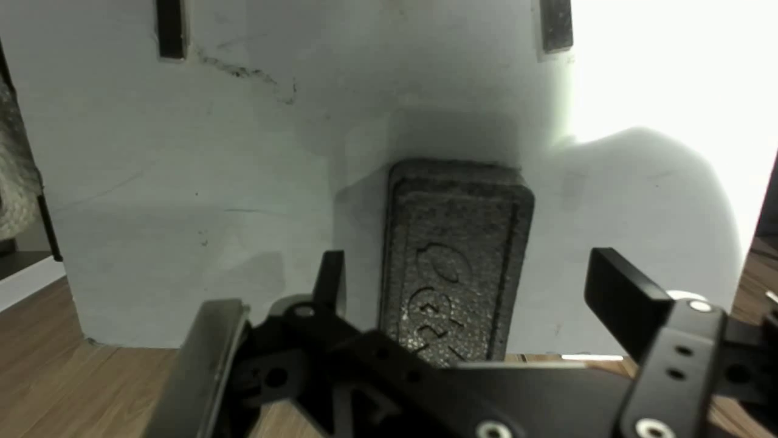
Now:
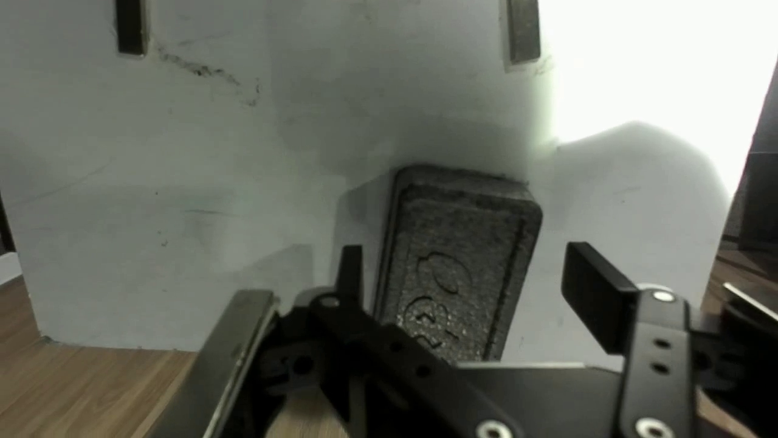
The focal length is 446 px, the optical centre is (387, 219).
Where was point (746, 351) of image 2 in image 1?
on the gripper
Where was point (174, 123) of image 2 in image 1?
[212, 124]
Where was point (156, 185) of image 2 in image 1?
[195, 186]
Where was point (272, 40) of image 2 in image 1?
[307, 39]
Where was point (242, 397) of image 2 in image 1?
on the gripper
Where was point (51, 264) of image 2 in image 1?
[94, 267]
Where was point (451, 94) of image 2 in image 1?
[484, 86]
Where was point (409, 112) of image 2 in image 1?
[443, 105]
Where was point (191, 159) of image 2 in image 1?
[228, 159]
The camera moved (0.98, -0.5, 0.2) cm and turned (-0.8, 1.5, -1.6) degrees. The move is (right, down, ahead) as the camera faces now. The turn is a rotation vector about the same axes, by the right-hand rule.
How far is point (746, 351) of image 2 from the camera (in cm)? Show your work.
Same point in image 1: it moves with the camera, so can't triangulate
Depth by eye ~ 10.8 cm
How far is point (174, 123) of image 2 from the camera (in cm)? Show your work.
Same point in image 1: (212, 124)
Lens distortion: small
With the camera's turn undone = (212, 124) rotated by (0.8, -1.5, 1.6) degrees = (201, 111)
Parallax in x = 201 - 174 = 27 px
Pixels from centre = 201 - 387 = -186 px
Depth = (focal length * move right - pixels from centre * move ahead) / parallax = (446 * 0.98 - (-186) * 0.2) / 27 = (437.08 - (-37.2)) / 27 = 474.28 / 27 = 17.6 cm
